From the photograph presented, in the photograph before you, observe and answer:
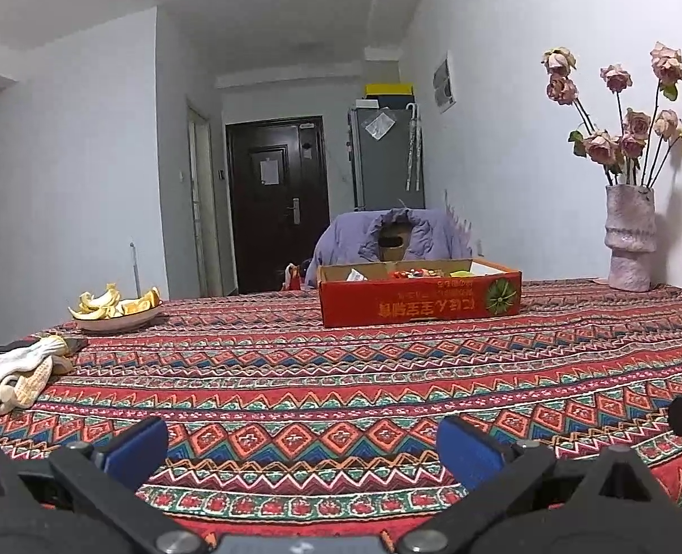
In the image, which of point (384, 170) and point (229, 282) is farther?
point (229, 282)

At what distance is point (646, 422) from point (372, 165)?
10.426 ft

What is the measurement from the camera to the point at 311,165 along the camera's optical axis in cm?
494.9

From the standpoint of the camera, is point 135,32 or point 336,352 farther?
point 135,32

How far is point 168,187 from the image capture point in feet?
9.77

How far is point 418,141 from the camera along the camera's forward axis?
10.702 ft

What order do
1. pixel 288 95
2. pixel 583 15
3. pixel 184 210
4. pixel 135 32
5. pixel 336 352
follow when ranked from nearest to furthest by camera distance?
pixel 336 352, pixel 583 15, pixel 135 32, pixel 184 210, pixel 288 95

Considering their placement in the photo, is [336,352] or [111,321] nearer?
[336,352]

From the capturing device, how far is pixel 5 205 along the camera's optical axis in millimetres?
2679

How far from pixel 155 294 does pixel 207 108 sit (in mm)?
4005

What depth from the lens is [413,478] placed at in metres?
0.25

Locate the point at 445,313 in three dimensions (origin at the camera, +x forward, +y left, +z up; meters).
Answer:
(0.638, -0.161, -0.054)

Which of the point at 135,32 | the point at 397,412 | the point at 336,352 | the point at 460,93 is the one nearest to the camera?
the point at 397,412

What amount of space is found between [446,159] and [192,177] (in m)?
2.26

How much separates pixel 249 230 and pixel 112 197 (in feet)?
7.67

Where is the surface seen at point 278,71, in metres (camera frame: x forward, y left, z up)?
(4.421, 0.667, 2.376)

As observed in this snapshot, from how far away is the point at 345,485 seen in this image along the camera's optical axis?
24.8cm

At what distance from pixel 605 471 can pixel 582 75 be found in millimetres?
1386

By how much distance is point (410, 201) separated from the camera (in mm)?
3341

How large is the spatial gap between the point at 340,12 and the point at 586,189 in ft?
9.46

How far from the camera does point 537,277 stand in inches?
61.35

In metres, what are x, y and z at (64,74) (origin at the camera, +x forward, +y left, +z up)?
(2.570, 2.147, 1.696)

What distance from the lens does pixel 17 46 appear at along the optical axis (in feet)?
7.77
